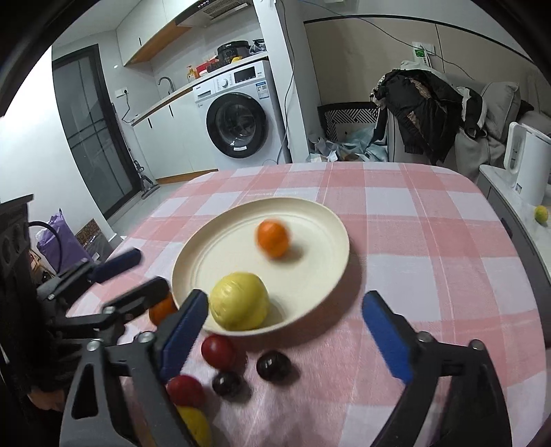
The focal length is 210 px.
Prompt: hey which is further back, the yellow fruit near (239,301) or the small orange near (273,238)
Response: Probably the small orange.

Prompt: Figure out whether point (299,395) or point (186,81) is nearer the camera.
Response: Should be point (299,395).

Prompt: Tell me the distance from the viewpoint to point (276,286).
Response: Around 205mm.

